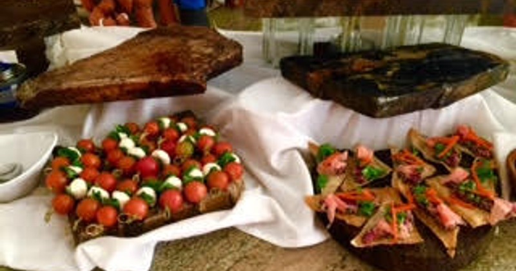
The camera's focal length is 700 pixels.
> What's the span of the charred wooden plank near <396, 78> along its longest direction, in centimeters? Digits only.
36.1
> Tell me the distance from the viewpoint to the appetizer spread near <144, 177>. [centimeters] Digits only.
103.3
